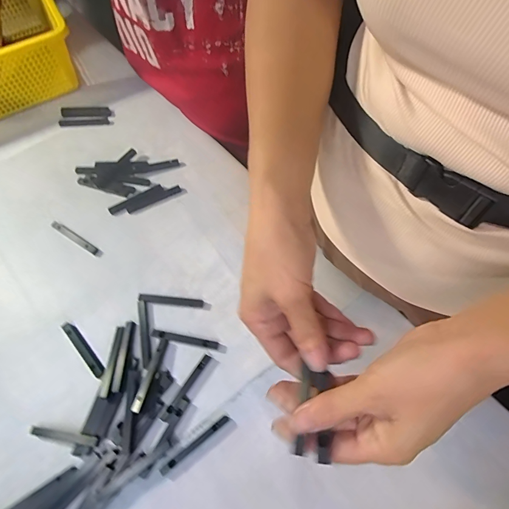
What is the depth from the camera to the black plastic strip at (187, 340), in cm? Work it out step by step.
Edges: (151, 332), (222, 347)
Physical size across the line of sight ≈ 7.9 cm
Apparent size = √((222 - 151)² + (347 - 332)²) = 73 px
Focal length ≈ 350 px
Depth = focal length × physical size / apparent size = 350 × 7.9 / 73 = 37.9 cm
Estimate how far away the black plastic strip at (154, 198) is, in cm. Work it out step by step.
Edges: (125, 208), (179, 185)
Physical size across the line of sight ≈ 7.8 cm
Apparent size = √((179 - 125)² + (208 - 185)²) = 59 px
Depth = focal length × physical size / apparent size = 350 × 7.8 / 59 = 46.3 cm
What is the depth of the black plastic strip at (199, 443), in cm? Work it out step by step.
Edges: (160, 472), (228, 416)
Physical size across the line of sight ≈ 8.5 cm
Apparent size = √((228 - 160)² + (472 - 416)²) = 88 px
Depth = focal length × physical size / apparent size = 350 × 8.5 / 88 = 33.8 cm
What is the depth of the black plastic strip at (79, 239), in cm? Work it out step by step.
Edges: (52, 222), (101, 256)
Physical size across the line of sight ≈ 7.6 cm
Apparent size = √((101 - 52)² + (256 - 222)²) = 60 px
Depth = focal length × physical size / apparent size = 350 × 7.6 / 60 = 44.3 cm
